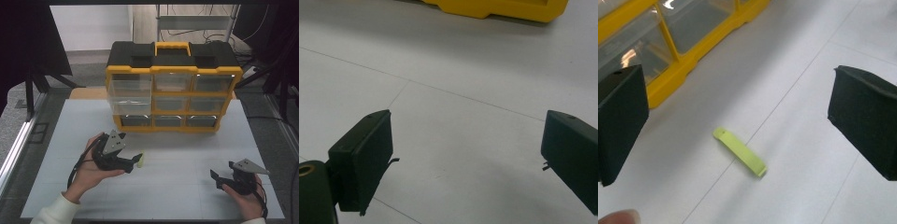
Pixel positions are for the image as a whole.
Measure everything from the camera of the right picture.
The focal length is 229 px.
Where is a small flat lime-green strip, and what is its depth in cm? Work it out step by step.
Location: (740, 151)
Opposite edges: (717, 128), (765, 173)
Span in the image = √((765 - 717)² + (173 - 128)²) = 66 px
Physical span ≈ 6.8 cm
Depth = focal length · physical span / span in the image = 229 · 6.8 / 66 = 23.6 cm
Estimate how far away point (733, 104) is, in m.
0.268
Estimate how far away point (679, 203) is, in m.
0.213
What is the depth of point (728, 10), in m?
0.316
